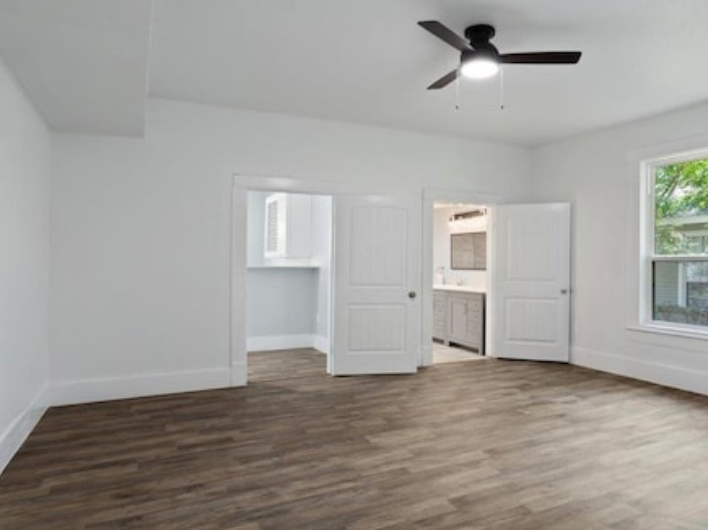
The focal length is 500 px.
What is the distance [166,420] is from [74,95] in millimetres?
2435

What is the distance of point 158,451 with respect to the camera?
11.0 feet

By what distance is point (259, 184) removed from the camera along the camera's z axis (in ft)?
16.8

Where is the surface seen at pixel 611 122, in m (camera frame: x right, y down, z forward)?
(2.77, -1.53, 5.19)

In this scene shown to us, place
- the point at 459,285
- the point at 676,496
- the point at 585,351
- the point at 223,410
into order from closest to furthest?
the point at 676,496, the point at 223,410, the point at 585,351, the point at 459,285

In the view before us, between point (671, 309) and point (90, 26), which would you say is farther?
point (671, 309)

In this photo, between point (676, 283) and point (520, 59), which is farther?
point (676, 283)

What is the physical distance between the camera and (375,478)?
282cm

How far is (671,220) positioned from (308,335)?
476cm

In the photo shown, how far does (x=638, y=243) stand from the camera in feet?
16.7

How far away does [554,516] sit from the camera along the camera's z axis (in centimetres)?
234

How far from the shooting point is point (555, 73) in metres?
3.89

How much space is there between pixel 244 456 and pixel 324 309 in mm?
3640

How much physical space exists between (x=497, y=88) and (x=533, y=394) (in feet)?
9.15

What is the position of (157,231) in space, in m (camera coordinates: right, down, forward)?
(-1.79, -0.31, 4.81)

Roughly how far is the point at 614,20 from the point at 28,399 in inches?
189

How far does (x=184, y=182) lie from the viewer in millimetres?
4884

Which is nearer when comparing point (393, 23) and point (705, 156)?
point (393, 23)

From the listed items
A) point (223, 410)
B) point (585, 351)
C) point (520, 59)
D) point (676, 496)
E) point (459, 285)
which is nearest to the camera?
point (676, 496)

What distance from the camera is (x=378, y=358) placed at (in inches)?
218

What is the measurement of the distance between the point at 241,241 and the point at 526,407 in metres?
3.06

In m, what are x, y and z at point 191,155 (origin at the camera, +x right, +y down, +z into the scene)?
(-1.52, -1.04, 4.92)

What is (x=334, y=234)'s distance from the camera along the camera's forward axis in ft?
18.0
